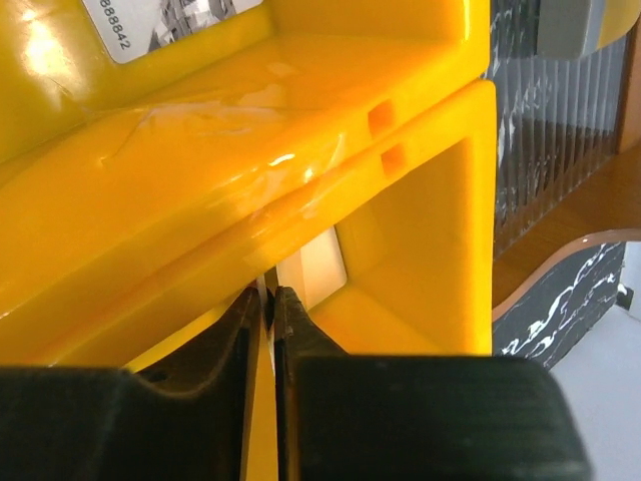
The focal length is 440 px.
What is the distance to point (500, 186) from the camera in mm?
263

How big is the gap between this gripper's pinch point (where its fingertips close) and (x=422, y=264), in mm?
55

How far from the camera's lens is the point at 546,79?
0.24 metres

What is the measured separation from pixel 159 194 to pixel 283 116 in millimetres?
30

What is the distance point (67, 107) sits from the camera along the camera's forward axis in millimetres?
118

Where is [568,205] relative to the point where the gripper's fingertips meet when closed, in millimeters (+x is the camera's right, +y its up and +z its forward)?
(173, 41, 133)

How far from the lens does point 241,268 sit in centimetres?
8.2

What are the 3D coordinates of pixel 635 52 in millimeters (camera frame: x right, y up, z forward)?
(179, 107, 261)

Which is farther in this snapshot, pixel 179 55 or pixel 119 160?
pixel 179 55

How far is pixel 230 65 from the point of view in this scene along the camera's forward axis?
0.13 meters

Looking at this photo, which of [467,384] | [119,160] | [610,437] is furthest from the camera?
[610,437]

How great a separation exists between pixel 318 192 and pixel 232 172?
0.058 feet

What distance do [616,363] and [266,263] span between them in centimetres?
55.0

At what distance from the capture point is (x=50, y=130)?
0.386 feet

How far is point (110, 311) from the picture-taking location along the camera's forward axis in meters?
0.07

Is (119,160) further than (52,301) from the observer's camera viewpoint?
Yes

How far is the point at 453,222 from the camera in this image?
0.421ft

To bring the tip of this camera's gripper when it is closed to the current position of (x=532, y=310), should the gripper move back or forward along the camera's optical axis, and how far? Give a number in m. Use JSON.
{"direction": "forward", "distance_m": 0.230}

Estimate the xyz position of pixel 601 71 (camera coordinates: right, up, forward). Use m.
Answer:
(0.162, 0.098, 0.263)

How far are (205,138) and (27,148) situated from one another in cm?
6.5

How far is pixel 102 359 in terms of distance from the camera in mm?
72

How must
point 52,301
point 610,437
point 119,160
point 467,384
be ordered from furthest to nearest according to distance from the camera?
point 610,437 > point 119,160 > point 52,301 > point 467,384

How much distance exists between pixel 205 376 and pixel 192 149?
0.145 ft

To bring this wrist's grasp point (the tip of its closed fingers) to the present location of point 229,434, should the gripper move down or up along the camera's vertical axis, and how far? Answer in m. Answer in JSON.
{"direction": "down", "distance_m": 0.019}

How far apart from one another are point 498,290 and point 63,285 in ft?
0.76

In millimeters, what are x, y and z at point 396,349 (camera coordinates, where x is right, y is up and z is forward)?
(31, -45, 181)
